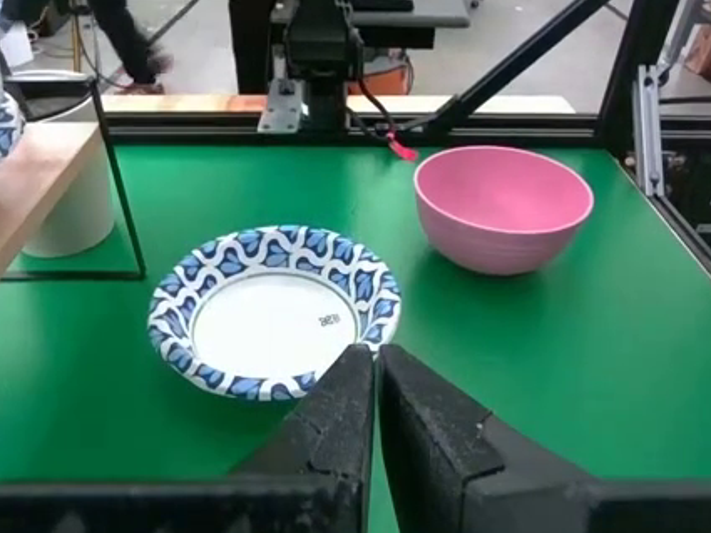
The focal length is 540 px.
> Depth ordering question: the surface at (367, 169) in front of the surface at (121, 338) relative to the camera? Reply YES or NO.
NO
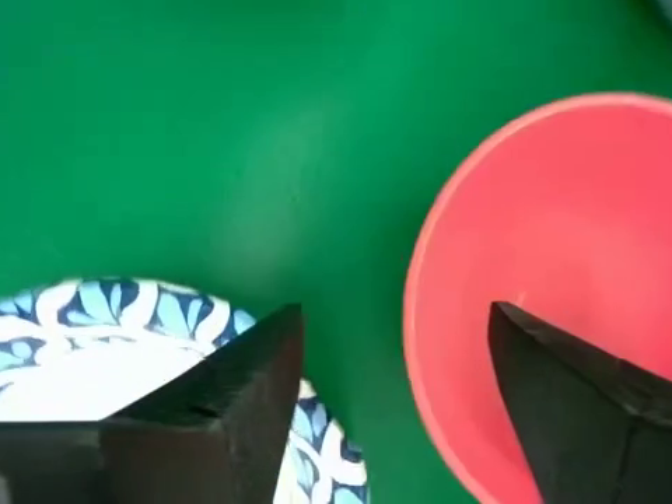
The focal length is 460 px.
> Depth ordering question: the surface at (266, 219) in front of the surface at (16, 339) relative to the camera? Reply YES or NO.
NO
